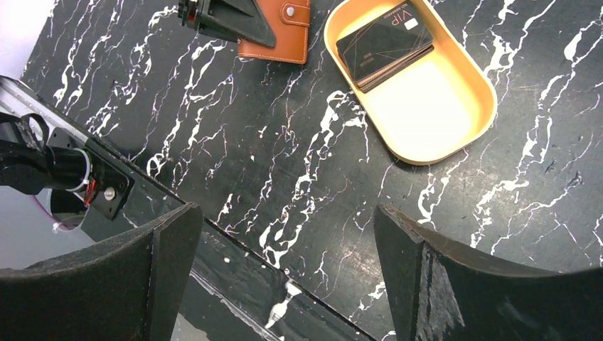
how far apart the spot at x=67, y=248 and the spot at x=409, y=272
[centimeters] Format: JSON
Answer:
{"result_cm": 56.0}
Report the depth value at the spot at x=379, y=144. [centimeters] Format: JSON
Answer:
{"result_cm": 33.4}
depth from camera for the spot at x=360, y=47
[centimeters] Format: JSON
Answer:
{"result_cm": 32.5}
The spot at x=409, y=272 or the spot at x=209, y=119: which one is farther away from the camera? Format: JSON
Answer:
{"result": "spot at x=209, y=119"}
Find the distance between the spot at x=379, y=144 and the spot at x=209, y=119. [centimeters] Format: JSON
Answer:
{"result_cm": 22.5}
